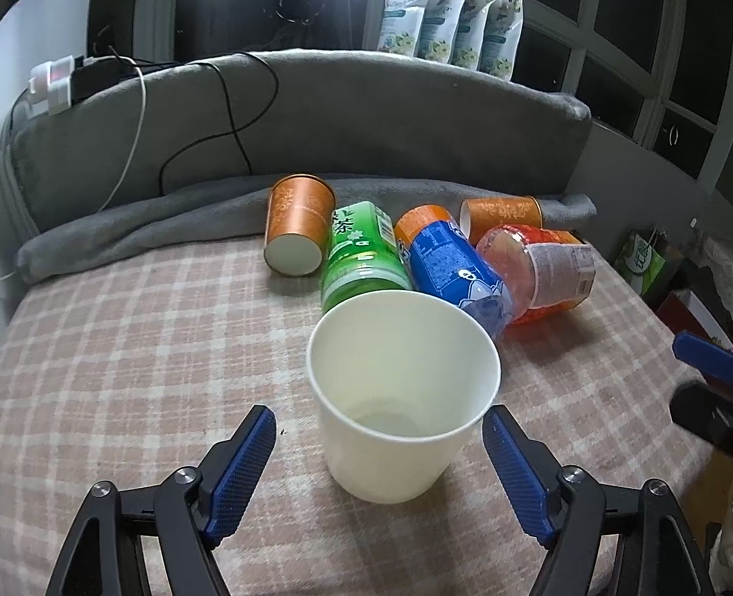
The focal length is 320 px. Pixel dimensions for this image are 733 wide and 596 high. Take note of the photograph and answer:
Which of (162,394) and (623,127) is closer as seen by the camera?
(162,394)

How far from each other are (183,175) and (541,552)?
1.568 feet

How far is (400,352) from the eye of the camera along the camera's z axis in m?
0.16

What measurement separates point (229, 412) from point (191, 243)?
0.22 meters

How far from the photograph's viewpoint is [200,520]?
55 mm

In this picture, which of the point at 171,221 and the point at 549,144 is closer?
the point at 171,221

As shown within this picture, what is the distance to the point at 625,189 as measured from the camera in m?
0.48

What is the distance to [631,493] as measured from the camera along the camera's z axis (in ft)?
0.17

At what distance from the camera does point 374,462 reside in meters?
0.11

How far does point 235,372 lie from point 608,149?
637 millimetres

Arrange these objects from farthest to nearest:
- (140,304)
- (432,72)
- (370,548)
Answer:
1. (432,72)
2. (140,304)
3. (370,548)

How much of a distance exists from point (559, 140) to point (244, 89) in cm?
43.6

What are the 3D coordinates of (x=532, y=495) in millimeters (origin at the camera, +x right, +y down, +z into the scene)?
(43, 51, 65)

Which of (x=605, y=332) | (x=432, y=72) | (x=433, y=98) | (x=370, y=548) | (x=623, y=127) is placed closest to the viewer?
(x=370, y=548)

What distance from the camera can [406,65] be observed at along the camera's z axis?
0.30 meters

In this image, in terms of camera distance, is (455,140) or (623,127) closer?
(455,140)

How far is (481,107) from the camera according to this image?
34.3cm

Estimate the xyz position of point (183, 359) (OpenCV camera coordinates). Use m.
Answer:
(-0.142, 0.044, 0.218)

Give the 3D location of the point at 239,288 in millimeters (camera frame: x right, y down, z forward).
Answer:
(-116, -10, 281)

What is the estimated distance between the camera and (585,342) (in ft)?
0.87

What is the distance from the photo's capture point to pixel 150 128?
265 mm

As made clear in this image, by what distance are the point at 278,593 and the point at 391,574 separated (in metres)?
0.06

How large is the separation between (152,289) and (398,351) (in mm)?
255
